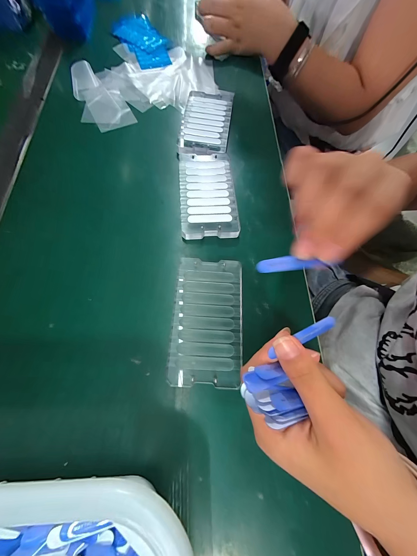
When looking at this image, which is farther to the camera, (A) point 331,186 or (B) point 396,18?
(B) point 396,18

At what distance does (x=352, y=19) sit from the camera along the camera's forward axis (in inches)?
12.67

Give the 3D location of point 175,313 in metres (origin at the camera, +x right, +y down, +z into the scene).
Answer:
(-0.032, 0.035, 0.199)

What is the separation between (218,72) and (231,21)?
0.07 metres

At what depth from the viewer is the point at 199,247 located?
239mm

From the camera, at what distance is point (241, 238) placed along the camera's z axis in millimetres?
243

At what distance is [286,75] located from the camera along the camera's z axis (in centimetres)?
35.9

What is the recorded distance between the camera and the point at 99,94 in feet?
1.02

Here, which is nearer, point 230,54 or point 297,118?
point 230,54

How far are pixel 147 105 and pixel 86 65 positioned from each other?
11.3 cm

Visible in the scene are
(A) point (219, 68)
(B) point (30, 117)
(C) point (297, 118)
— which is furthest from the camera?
(C) point (297, 118)

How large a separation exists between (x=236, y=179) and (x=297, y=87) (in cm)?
26.5

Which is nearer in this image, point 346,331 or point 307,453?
point 307,453

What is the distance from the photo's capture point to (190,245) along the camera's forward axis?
0.790 feet

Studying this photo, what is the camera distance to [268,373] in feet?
0.41

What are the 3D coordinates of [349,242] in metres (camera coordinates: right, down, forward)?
(0.085, -0.022, 0.123)

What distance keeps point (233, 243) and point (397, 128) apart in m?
0.57

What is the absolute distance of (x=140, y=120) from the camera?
11.97 inches

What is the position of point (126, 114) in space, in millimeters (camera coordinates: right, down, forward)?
(-122, -242, 303)

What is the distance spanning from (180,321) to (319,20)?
54.9cm

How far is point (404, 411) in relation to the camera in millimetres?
218

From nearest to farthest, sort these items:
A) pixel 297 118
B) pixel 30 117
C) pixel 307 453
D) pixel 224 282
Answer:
pixel 307 453, pixel 224 282, pixel 30 117, pixel 297 118

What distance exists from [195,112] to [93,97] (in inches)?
6.30
